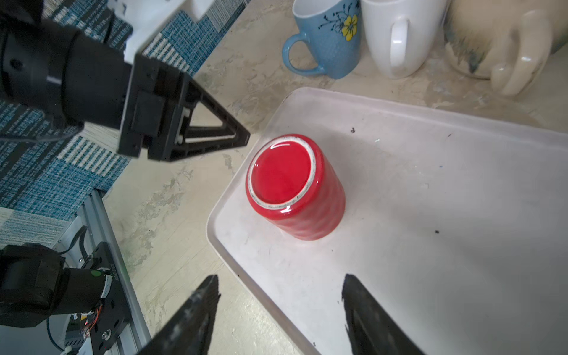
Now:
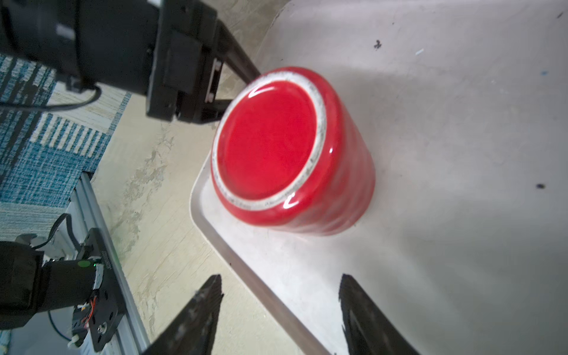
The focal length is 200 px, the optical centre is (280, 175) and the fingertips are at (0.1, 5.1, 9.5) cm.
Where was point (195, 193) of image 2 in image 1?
[212, 218]
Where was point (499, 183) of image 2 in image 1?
[415, 228]
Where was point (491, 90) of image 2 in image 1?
[414, 171]
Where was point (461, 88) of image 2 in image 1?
[399, 168]
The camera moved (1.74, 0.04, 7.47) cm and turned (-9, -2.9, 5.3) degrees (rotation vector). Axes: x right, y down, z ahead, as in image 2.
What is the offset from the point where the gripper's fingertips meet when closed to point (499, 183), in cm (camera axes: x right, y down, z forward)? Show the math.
In image 1: (415, 228)
Lens distortion: small
Corrected for the turn = (415, 228) rotated by (9, 2.9, -5.3) degrees = (430, 184)
Parallax in x = 430 - 499 = -69 px
Pixels from centre = 430 - 280 = 150 px
Depth = (focal length · move right - pixels from centre · move ahead) / parallax = (200 · 1.74 - 150 · 7.47) / (-69) = (348 - 1120.5) / (-69) = -772.5 / (-69) = 11.2 cm
Right of the camera = (x - centre x) · depth / focal length = (499 - 280) · 11.2 / 200 = 12.3 cm
Down from the camera = (y - centre y) · depth / focal length = (183 - 175) · 11.2 / 200 = 0.4 cm
Offset = (right, down, depth) - fingertips = (12.3, 0.4, 11.2) - (0.1, 5.1, 9.5) = (12.2, -4.7, 1.7) cm
Between the fingers? no
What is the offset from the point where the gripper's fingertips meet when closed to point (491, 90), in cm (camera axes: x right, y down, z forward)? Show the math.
In image 1: (414, 171)
Lens distortion: small
Corrected for the turn = (414, 171) rotated by (9, 2.9, -5.3) degrees = (430, 125)
Parallax in x = 430 - 491 = -61 px
Pixels from centre = 430 - 280 = 150 px
Depth = (focal length · move right - pixels from centre · move ahead) / parallax = (200 · 1.74 - 150 · 7.47) / (-61) = (348 - 1120.5) / (-61) = -772.5 / (-61) = 12.7 cm
Right of the camera ≈ 13.5 cm
Down from the camera ≈ -5.1 cm
Offset = (right, down, depth) - fingertips = (13.5, -5.1, 12.7) - (0.1, 5.1, 9.5) = (13.4, -10.2, 3.2) cm
Between the fingers? no
